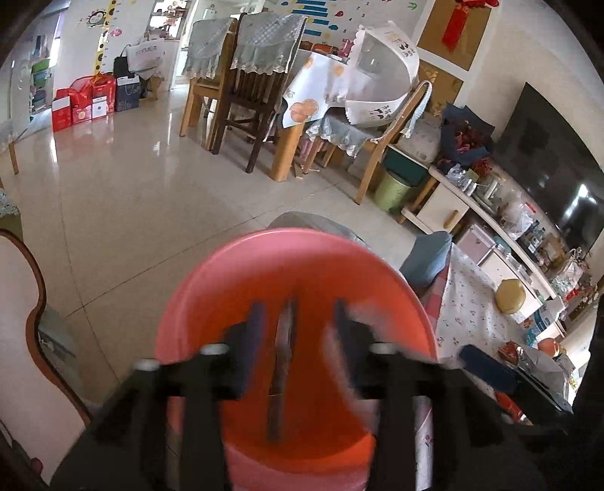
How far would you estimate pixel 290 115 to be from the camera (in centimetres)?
103.5

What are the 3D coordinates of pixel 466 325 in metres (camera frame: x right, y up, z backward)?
(0.267, -0.126, -0.281)

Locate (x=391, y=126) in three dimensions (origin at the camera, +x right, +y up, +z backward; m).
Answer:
(0.515, 0.667, -1.088)

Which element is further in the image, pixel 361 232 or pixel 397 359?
pixel 361 232

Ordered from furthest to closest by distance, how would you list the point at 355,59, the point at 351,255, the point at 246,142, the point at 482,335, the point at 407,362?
the point at 246,142, the point at 355,59, the point at 482,335, the point at 351,255, the point at 407,362

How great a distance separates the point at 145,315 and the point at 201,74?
4.374 ft

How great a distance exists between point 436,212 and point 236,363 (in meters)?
1.503

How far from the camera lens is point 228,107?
116.5 centimetres

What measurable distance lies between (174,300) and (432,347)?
0.684 ft

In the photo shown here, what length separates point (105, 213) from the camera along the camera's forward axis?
0.768 metres

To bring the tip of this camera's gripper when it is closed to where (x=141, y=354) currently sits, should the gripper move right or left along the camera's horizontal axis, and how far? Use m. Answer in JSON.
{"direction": "left", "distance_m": 0.445}

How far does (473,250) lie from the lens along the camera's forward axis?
3.754 feet

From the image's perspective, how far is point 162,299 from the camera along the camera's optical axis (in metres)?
0.638

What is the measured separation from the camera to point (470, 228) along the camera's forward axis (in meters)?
1.123

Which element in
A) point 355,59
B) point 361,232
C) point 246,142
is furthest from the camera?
point 246,142

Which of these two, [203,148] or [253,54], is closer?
[253,54]

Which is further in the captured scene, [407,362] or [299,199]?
[299,199]

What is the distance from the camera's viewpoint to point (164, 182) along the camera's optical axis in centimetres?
103.7

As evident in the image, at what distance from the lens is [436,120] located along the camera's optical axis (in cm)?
116.6

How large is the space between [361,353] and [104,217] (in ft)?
3.698

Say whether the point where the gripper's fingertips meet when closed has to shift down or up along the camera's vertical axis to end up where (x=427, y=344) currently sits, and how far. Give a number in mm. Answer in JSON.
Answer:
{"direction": "down", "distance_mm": 53}

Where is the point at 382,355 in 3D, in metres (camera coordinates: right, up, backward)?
(0.030, -0.040, -0.074)

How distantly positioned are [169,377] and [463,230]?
1.577 m

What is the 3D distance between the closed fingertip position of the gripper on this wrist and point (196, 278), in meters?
0.075

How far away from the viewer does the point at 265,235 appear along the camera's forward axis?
20.2cm

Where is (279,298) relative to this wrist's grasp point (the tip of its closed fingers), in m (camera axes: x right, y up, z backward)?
(-0.019, -0.020, -0.108)

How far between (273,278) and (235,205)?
91.7 centimetres
